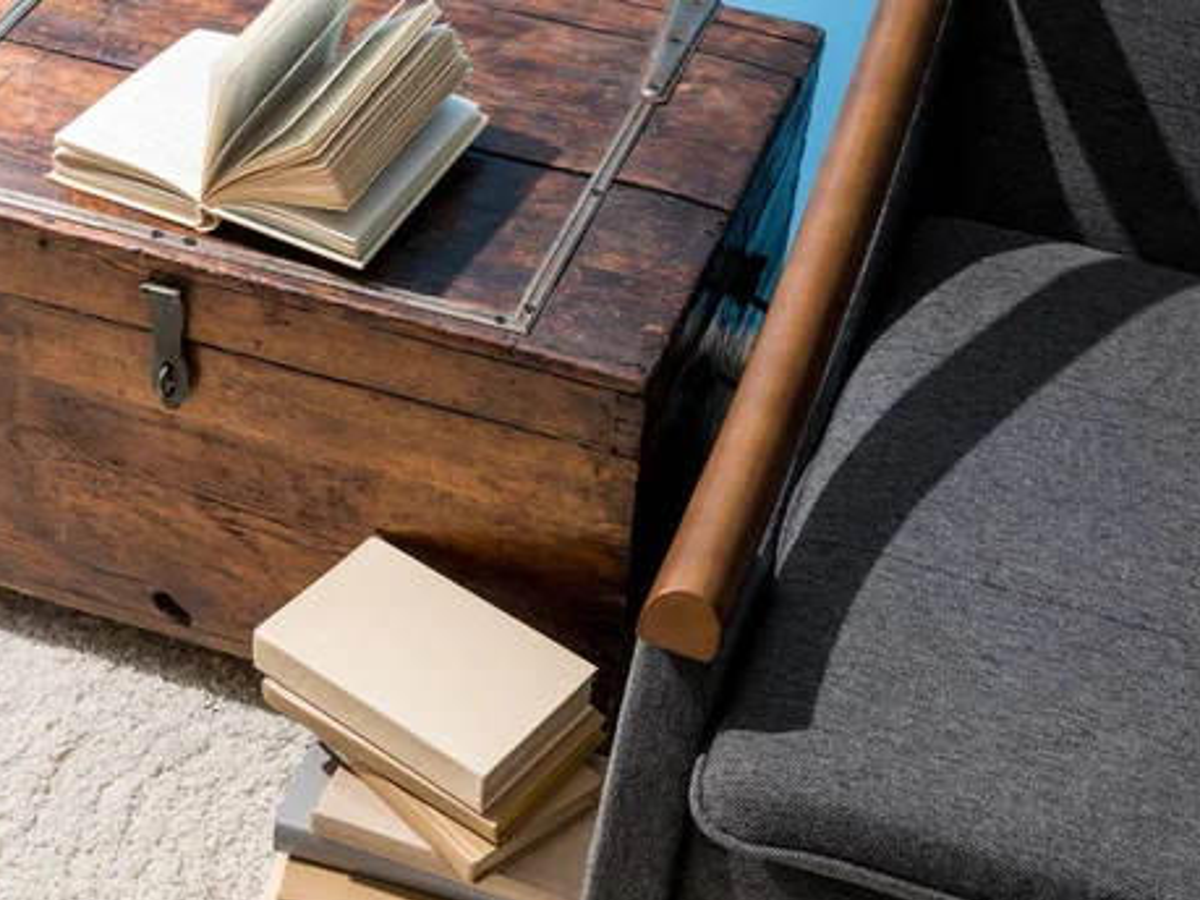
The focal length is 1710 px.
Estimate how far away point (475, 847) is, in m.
1.36
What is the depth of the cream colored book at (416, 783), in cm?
135.5
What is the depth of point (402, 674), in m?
1.36
